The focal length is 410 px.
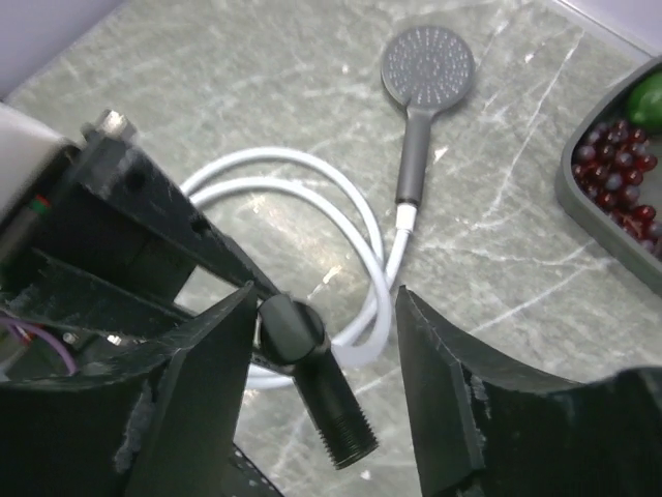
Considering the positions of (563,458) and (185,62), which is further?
(185,62)

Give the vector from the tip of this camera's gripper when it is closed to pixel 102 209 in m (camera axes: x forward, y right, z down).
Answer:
(0.003, -0.083, -0.032)

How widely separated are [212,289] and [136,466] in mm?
432

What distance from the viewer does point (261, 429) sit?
1.445 feet

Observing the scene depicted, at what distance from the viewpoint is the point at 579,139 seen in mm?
454

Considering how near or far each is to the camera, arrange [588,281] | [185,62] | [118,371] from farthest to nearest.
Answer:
1. [185,62]
2. [588,281]
3. [118,371]

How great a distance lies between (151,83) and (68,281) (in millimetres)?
518

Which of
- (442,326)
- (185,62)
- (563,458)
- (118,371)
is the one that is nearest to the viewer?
(563,458)

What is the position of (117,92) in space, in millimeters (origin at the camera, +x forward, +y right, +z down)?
(561, -308, -214)

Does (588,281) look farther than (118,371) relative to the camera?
Yes

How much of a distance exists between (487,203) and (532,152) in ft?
0.31

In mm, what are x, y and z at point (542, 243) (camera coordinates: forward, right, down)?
(486, 245, -3)

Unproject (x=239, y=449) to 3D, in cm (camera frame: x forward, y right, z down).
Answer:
(43.6, -10.7, 22.0)

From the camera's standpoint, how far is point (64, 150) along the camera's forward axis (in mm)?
142

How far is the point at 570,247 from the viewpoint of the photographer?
484 mm

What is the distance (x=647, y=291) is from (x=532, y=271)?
0.13 m

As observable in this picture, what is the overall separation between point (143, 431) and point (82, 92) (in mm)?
643

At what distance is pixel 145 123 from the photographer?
1.792 feet

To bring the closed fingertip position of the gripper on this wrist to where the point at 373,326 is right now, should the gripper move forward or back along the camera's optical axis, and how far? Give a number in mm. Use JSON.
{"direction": "forward", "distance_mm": 316}

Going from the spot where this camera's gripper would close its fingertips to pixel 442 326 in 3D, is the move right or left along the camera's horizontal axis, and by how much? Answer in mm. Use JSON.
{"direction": "right", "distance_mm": 32}

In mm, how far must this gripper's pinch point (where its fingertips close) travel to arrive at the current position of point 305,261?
341

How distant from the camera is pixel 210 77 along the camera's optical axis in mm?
563

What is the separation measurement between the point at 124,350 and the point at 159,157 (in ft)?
0.81

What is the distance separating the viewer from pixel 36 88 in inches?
22.36

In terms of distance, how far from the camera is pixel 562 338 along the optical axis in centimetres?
45.7

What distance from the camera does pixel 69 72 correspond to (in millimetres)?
572
